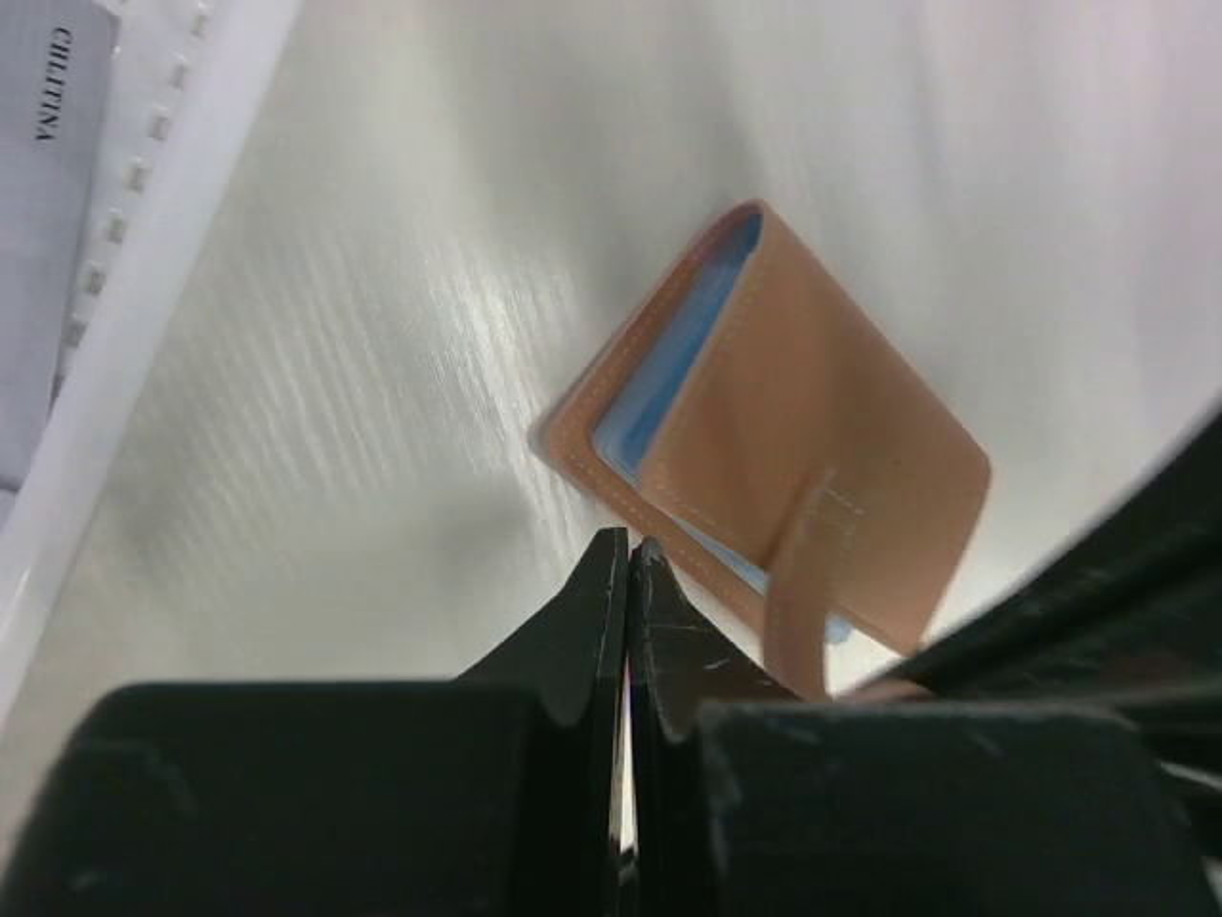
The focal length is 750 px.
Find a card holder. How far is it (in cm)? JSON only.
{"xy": [753, 428], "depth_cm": 16.7}
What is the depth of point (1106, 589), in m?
0.122
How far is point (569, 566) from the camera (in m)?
0.178
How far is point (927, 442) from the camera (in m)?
0.197
